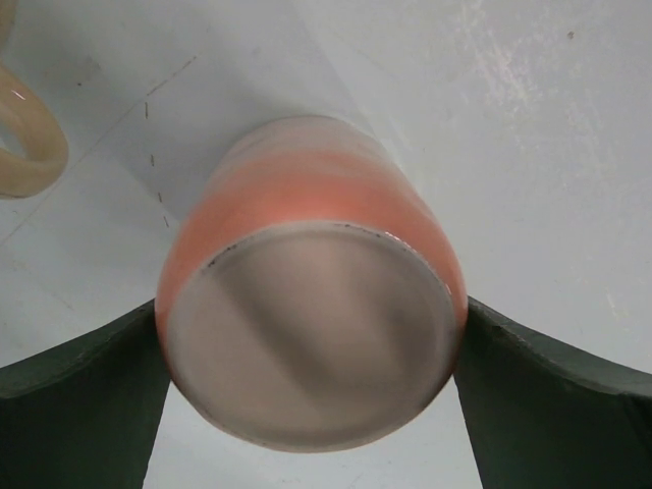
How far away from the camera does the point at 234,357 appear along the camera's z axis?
0.106m

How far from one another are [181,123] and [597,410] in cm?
15.8

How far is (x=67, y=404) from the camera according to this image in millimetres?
77

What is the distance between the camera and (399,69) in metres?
0.166

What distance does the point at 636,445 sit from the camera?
0.062 meters

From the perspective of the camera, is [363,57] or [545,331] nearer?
[363,57]

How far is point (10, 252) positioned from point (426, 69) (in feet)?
0.623

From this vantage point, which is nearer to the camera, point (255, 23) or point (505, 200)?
point (255, 23)

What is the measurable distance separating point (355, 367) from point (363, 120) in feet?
0.335

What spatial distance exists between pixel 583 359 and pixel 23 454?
102 millimetres

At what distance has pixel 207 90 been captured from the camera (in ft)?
0.539

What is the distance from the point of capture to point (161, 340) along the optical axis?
0.107m

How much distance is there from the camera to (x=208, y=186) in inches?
6.29

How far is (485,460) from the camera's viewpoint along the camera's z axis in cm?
11.4

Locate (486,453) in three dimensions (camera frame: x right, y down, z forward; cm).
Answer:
(4.2, 5.4, 11.4)

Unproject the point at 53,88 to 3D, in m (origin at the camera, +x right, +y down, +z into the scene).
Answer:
(-0.102, -0.058, 0.160)

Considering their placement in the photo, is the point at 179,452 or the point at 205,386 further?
the point at 179,452

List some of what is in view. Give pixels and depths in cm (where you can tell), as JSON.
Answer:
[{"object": "cream mug", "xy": [45, 158]}, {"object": "orange mug", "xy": [310, 193], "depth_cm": 9.9}]
